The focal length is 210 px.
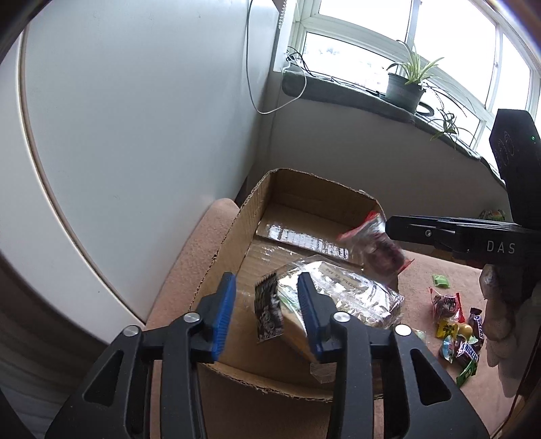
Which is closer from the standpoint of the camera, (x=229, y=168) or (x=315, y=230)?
(x=315, y=230)

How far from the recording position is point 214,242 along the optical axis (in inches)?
10.14

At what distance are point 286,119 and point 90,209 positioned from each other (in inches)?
24.11

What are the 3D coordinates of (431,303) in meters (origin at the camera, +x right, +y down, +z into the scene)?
(0.251, 0.120, 0.226)

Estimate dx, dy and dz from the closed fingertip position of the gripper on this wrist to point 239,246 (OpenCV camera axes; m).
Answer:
(-0.029, -0.012, 0.091)

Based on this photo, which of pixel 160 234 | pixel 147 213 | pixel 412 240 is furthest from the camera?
pixel 160 234

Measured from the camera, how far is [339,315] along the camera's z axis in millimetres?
77

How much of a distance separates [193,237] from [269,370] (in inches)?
7.40

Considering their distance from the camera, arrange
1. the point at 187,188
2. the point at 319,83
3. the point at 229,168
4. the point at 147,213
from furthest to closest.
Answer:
the point at 319,83
the point at 229,168
the point at 187,188
the point at 147,213

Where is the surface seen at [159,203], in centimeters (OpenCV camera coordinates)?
(-10.4, -2.1, 18.3)

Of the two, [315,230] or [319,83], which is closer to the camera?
[315,230]

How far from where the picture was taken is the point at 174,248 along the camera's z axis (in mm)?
234

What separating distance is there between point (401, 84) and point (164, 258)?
801 millimetres

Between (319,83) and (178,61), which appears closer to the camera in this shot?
(178,61)

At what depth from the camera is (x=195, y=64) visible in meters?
0.15

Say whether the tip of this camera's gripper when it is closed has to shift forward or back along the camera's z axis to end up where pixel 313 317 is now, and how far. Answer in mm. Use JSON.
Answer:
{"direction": "back", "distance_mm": 50}

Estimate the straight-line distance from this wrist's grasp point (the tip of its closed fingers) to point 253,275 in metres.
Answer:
0.10

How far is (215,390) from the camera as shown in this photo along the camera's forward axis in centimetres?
13.5

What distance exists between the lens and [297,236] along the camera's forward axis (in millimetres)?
280

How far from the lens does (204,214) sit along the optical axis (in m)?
0.32

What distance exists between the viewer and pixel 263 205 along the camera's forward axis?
0.960ft

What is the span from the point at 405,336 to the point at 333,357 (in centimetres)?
3.0

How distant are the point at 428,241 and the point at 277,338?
15.7cm

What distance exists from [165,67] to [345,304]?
238 mm

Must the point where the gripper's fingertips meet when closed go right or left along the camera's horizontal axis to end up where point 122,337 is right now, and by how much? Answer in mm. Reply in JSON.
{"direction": "left", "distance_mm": 55}

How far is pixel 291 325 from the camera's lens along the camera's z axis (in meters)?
0.14

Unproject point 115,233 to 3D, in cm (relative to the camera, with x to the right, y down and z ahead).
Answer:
(-11.2, 0.7, 12.4)
